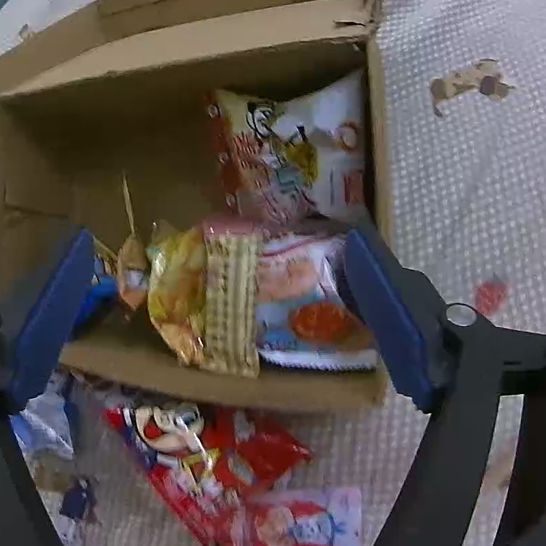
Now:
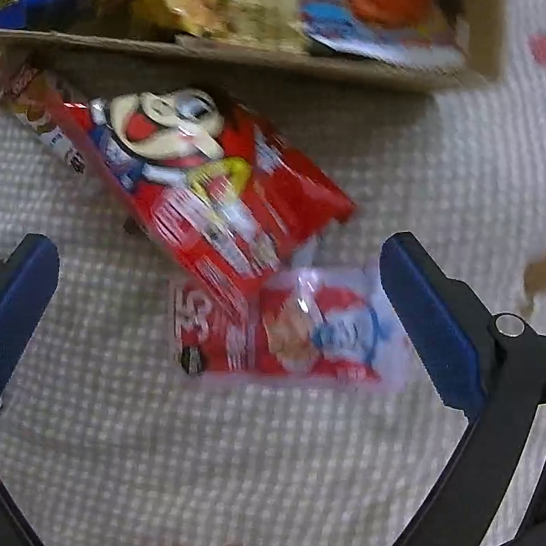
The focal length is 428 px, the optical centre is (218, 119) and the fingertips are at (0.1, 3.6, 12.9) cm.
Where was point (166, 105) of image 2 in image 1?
[167, 417]
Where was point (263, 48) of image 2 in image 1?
[230, 375]
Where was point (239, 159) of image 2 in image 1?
[213, 449]
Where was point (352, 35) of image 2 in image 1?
[298, 349]
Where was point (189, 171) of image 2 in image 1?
[182, 458]
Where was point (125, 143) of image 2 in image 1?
[145, 440]
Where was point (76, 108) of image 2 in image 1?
[115, 413]
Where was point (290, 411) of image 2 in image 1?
out of view
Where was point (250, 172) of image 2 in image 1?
[220, 455]
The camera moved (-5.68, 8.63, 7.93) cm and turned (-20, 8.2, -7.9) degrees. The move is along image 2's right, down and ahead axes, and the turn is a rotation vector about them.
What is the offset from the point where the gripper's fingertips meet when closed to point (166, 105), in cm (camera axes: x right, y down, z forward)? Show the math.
Same point in image 1: (167, 417)
Lens distortion: too large to triangulate
Estimated depth ≈ 14.5 cm
Right of the camera = (x - centre x) * depth / focal length = (166 - 218) * 14.5 / 428 = -1.8 cm
Down from the camera = (y - centre y) * depth / focal length = (105 - 119) * 14.5 / 428 = -0.5 cm
From the fingertips = (right, down, depth) - fingertips = (-1.8, -0.5, 14.5) - (0.1, 3.6, 12.9) = (-1.9, -4.1, 1.6) cm
Between the fingers? no
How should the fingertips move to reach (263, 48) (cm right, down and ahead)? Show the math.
Same point in image 1: (230, 375)
Lens distortion: too large to triangulate
Estimated depth ≈ 16.3 cm
Right of the camera = (x - centre x) * depth / focal length = (263 - 218) * 16.3 / 428 = 1.7 cm
Down from the camera = (y - centre y) * depth / focal length = (48 - 119) * 16.3 / 428 = -2.7 cm
From the fingertips = (right, down, depth) - fingertips = (1.7, -2.7, 16.3) - (0.1, 3.6, 12.9) = (1.6, -6.3, 3.4) cm
Between the fingers? no
